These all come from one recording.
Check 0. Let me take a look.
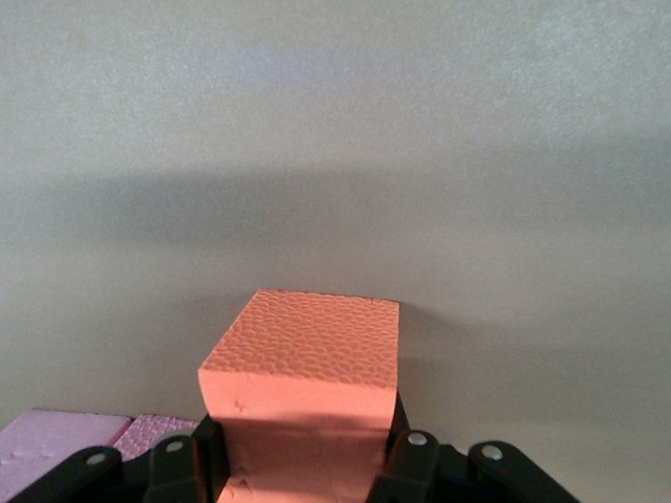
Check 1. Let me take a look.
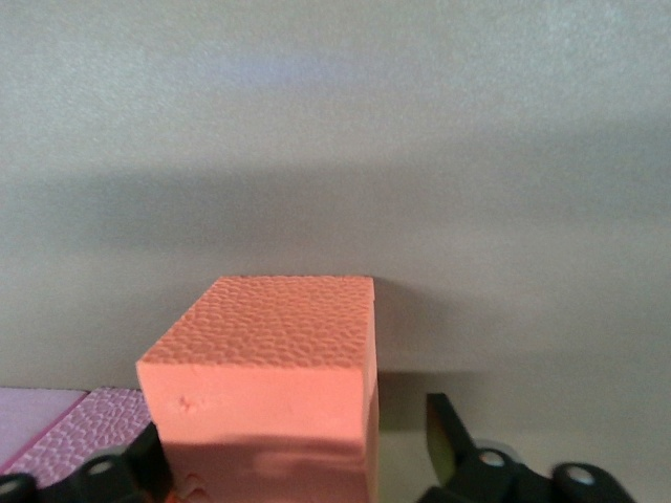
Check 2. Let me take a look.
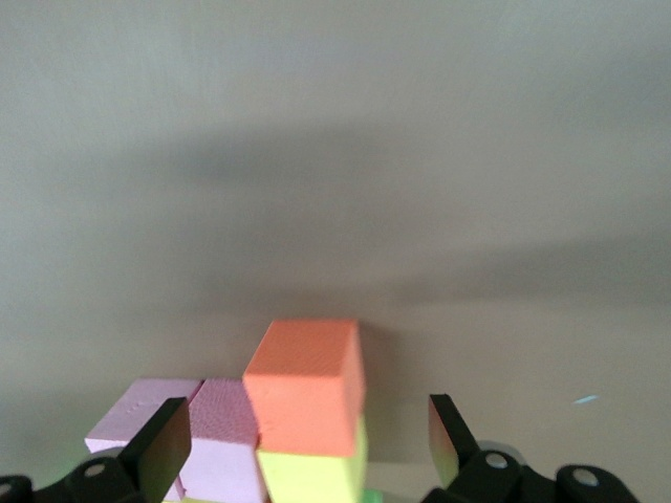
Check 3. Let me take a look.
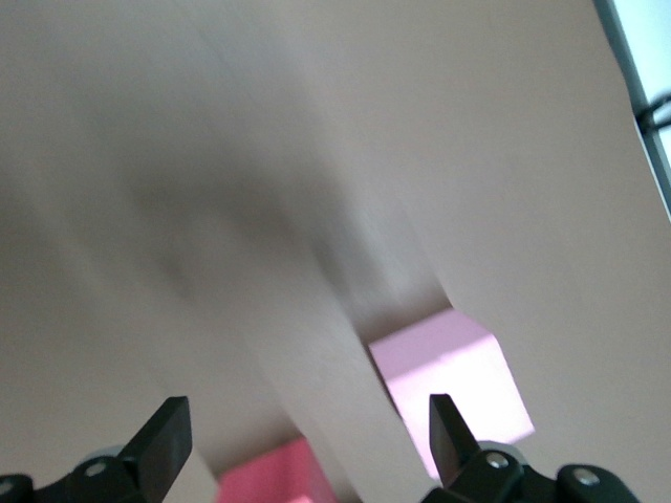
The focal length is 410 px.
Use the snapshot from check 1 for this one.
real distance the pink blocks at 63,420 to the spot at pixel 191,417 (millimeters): 96
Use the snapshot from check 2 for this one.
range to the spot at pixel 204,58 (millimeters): 226
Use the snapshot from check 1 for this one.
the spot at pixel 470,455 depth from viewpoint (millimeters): 109
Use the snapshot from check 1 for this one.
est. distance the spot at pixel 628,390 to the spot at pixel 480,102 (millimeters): 121
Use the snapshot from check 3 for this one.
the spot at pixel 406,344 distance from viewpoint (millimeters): 236
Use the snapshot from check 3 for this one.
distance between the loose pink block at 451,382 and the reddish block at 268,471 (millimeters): 123
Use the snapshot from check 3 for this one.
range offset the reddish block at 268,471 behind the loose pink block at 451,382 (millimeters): 38
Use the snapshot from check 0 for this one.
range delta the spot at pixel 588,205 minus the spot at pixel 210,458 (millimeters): 28
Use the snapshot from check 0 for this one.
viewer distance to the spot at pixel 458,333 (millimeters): 166
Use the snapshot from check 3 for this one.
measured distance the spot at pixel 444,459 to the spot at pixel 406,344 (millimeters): 109
